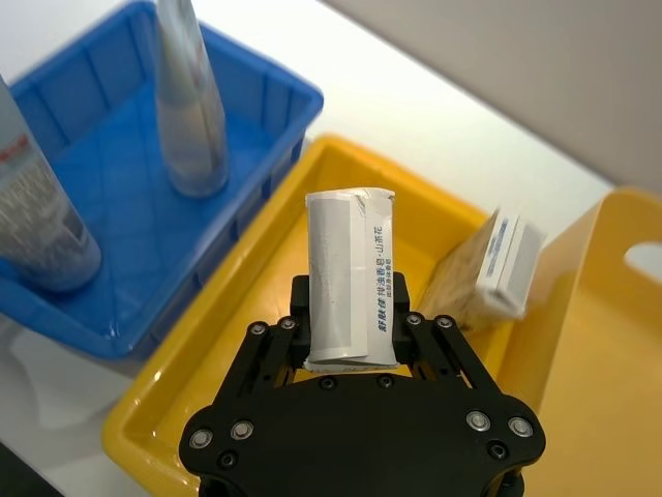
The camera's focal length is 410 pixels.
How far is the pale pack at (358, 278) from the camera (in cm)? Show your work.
Physical span ≈ 3.2 cm
Opposite edges: (310, 279), (393, 278)
Span in pixels = sqrt((393 - 310)^2 + (279 - 278)^2) = 83 px
Distance from the camera = focal length * physical span / span in pixels = 410 * 3.2 / 83 = 15.8 cm
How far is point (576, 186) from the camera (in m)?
0.408
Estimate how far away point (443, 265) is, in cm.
32.0
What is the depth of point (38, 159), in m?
0.202
